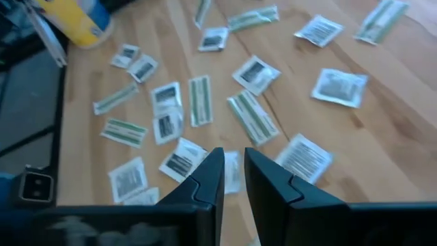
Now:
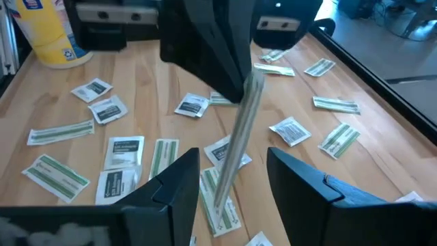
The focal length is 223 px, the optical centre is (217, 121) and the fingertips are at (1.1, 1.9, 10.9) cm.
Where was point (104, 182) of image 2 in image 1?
[157, 126]
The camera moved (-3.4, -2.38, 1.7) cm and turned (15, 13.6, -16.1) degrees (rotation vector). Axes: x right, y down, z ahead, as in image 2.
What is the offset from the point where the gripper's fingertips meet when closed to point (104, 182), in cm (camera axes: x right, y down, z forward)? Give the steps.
Same point in image 1: (157, 126)
Lens distortion: small
Without the rotation = (157, 126) rotated by (-15, -13.6, 16.1) degrees = (85, 161)
Disparity in y = 161 - 182 = -21 px
Pixels from centre = 161 - 121 = 40 px
Depth = (focal length * move down - pixels from centre * move ahead) / disparity = (223 * (-2.38) - 40 * 1.7) / (-21) = (-530.74 - 68) / (-21) = -598.74 / (-21) = 28.5 cm
Right of the camera ~ -14.6 cm
Down from the camera ~ 7.9 cm
Offset = (right, down, depth) - fingertips = (-14.6, 7.9, 28.5) - (1.1, 1.9, 10.9) = (-15.7, 6.0, 17.6) cm
If I closed now, would that point be between the fingertips? no
